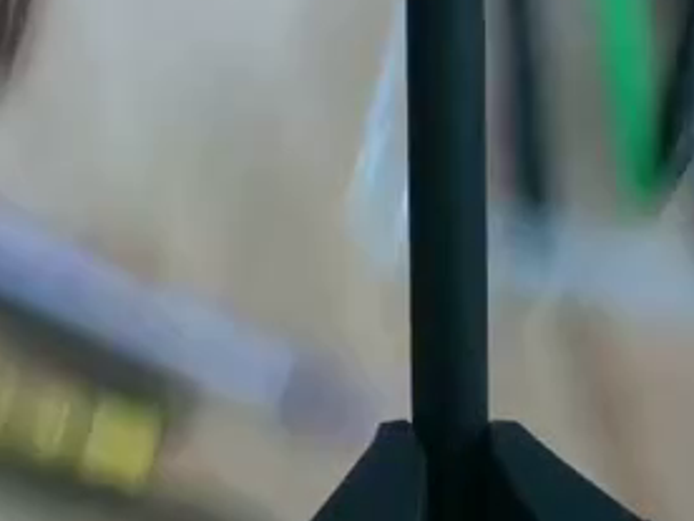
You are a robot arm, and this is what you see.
The range from the camera to the spot at [687, 446] is 18.4 cm.
The distance from the camera to the spot at [614, 436] comes out to 18.6 cm.
Measured from the camera, the spot at [252, 172] is 21.3 cm away.
